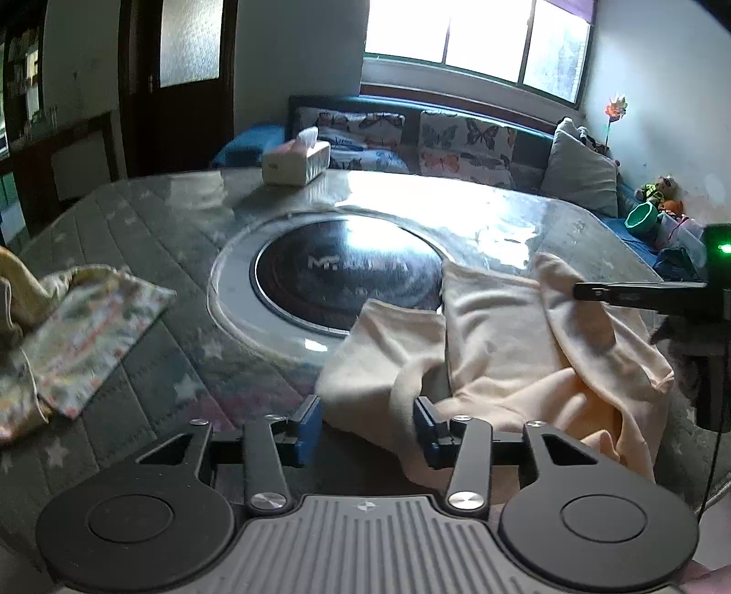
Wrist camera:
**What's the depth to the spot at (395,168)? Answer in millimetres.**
Maybe 1602mm.

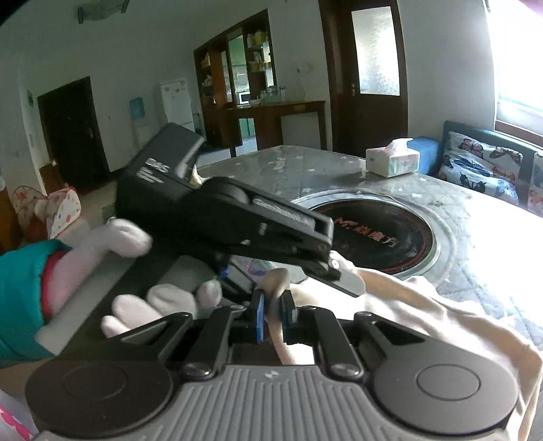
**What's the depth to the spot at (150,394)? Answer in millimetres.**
Maybe 44mm.

